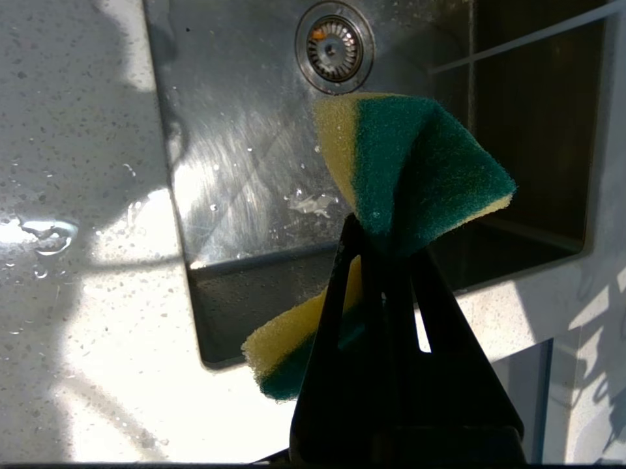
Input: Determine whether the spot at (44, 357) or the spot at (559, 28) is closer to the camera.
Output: the spot at (44, 357)
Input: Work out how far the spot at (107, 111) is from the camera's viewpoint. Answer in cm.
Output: 29.2 centimetres
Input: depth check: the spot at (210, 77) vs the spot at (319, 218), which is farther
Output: the spot at (319, 218)
